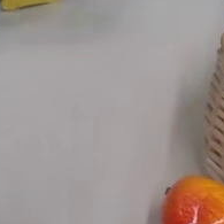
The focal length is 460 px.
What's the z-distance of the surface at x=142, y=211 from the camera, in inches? 12.1 inches.
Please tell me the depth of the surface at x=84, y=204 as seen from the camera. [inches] 12.2 inches from the camera.
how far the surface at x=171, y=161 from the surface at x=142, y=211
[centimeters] approx 5.3 centimeters
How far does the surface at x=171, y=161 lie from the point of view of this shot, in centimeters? 34.3 centimeters or so.
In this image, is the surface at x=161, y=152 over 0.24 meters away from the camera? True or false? True.
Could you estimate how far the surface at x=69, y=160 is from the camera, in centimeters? It's about 34.2 centimeters away.
